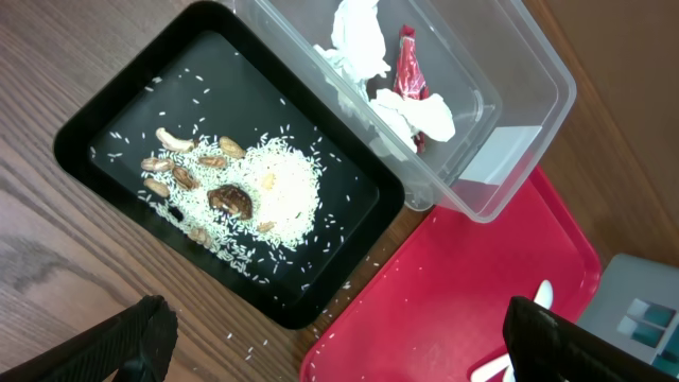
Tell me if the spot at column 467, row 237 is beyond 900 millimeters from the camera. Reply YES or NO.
NO

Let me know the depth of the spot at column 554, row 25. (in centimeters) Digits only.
46.8

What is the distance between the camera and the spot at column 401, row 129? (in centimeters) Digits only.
36.0

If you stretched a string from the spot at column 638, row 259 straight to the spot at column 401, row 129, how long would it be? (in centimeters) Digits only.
45.1

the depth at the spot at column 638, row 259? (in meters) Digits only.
0.517

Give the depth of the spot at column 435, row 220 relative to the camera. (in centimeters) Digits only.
41.9

